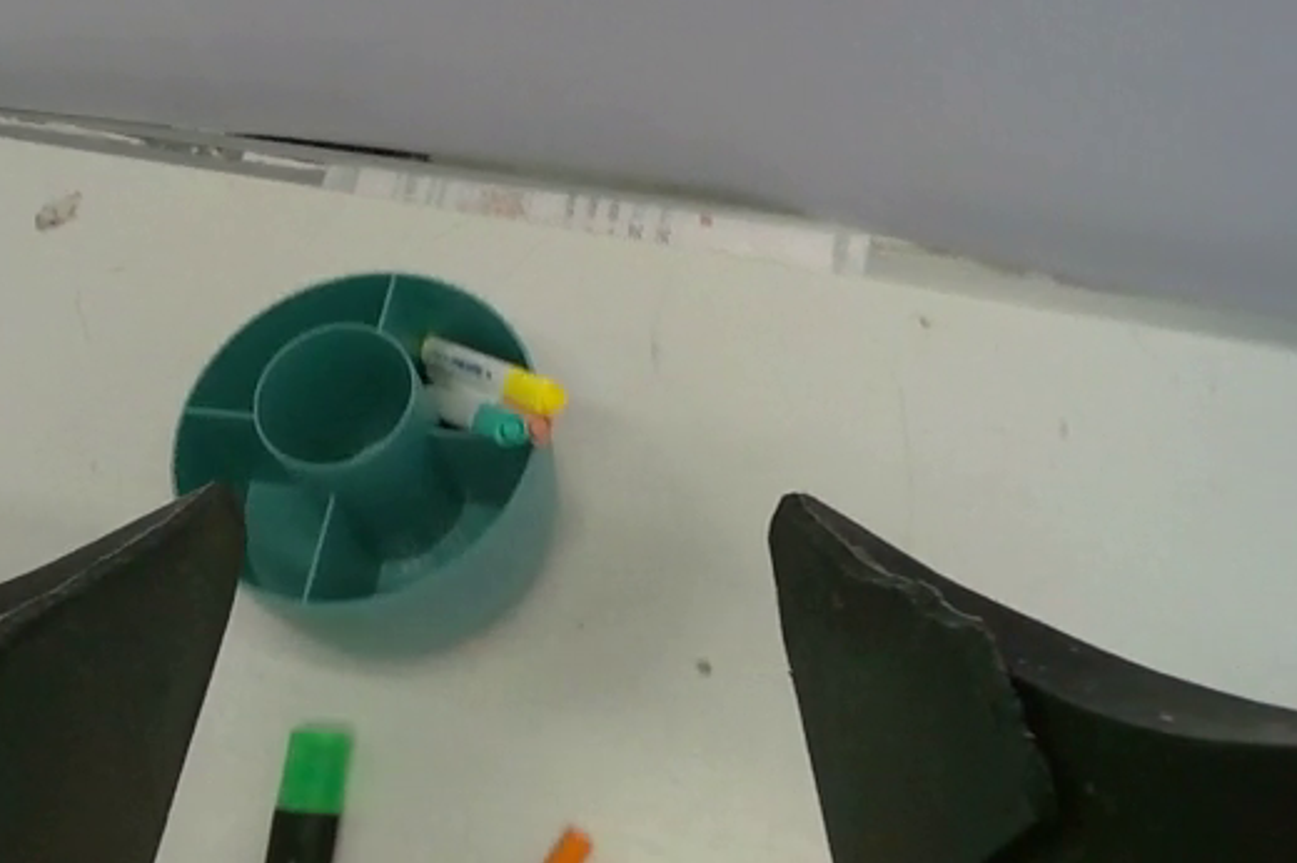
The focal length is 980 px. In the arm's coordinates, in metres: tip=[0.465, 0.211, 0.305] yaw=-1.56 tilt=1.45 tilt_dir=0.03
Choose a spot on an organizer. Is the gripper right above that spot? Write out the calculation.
Organizer: pixel (397, 530)
Where the gripper would land: (628, 828)
Offset right in the picture ≈ -0.086 m
Offset up in the picture ≈ 0.105 m
Picture right, in the arm's axes = (cos(yaw), sin(yaw)) = (cos(-1.56), sin(-1.56)) = (0.011, -1.000)
Picture up, in the arm's axes = (-sin(yaw), cos(yaw)) = (1.000, 0.011)
Move = offset right × picture right + offset up × picture up = -0.086 × (0.011, -1.000) + 0.105 × (1.000, 0.011) = (0.104, 0.087) m
New position = tip + move = (0.465, 0.211) + (0.104, 0.087) = (0.569, 0.298) m
Distance to move = √(0.104² + 0.087²) = 0.136 m
Lined up (within 0.02 m)? 0.136 ≥ 0.02, so no
